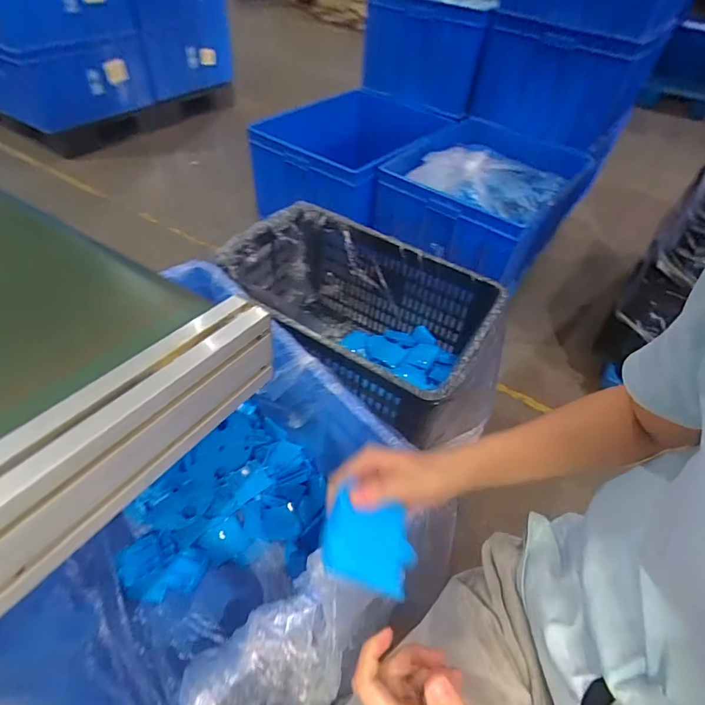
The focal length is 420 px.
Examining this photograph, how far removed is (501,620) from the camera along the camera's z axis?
39.5 cm

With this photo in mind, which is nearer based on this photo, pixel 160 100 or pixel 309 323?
pixel 309 323

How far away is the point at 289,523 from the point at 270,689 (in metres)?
0.406

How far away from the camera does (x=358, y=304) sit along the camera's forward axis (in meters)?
1.143

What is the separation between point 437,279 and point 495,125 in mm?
1226

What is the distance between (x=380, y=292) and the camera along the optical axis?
1.065 m

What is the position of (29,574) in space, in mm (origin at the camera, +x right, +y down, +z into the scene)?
(-195, 134, 256)

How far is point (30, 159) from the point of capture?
7.142 feet

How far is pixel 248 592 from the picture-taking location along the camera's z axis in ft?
2.389

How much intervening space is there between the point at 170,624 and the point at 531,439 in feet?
2.132

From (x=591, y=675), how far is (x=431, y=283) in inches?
29.77

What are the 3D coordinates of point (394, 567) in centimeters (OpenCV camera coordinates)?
(3.1, 15.6, 30.9)

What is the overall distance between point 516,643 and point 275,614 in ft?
0.733

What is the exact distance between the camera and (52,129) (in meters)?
2.124

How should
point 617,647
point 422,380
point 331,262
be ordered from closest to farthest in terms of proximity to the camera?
point 617,647 → point 422,380 → point 331,262

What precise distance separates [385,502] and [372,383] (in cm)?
42.7

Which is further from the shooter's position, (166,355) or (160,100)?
(160,100)

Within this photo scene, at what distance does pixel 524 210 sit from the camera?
54.86 inches

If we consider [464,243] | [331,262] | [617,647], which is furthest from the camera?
[464,243]

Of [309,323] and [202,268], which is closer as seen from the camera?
[202,268]

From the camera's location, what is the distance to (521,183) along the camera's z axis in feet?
5.133

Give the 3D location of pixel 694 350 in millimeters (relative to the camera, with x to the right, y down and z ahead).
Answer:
(194, -1, 242)

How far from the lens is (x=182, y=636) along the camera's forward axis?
67.5 cm
